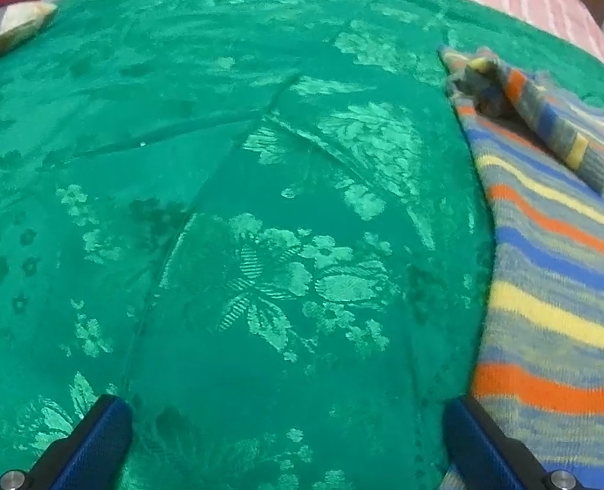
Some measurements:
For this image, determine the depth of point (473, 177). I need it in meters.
0.172 m

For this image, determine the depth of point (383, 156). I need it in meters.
0.170 m

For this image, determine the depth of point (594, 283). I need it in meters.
0.127 m

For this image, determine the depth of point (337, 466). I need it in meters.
0.081 m

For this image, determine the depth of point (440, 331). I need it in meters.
0.110 m

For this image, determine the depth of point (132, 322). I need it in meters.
0.103 m

